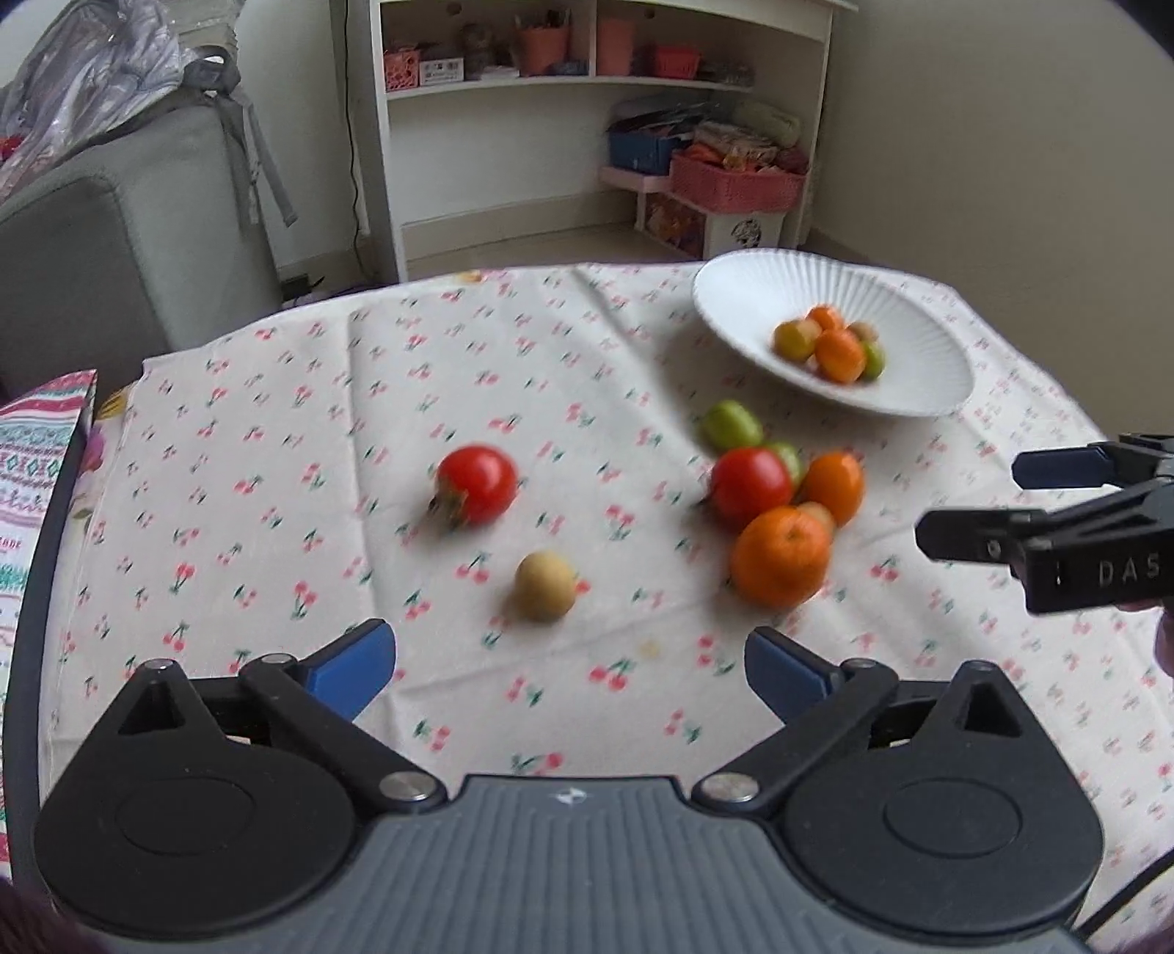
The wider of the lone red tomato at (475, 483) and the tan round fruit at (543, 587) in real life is the lone red tomato.
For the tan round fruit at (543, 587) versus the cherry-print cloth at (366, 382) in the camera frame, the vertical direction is down.
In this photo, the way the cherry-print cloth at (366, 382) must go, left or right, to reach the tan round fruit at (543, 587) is right.
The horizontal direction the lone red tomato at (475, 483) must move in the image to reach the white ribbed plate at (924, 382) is right.
